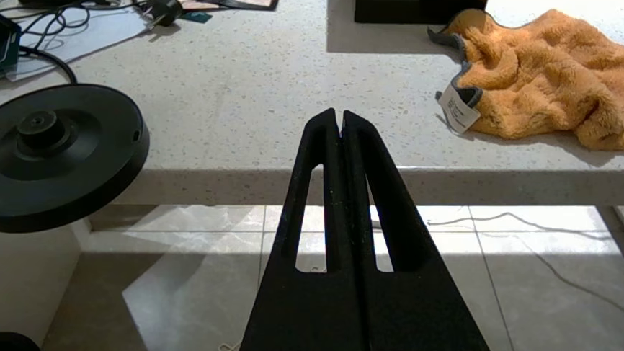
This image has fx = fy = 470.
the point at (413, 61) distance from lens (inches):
16.1
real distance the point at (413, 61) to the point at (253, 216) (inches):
37.5
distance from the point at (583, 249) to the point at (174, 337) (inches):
40.3
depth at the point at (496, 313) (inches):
43.2
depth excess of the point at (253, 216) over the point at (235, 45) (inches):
34.7
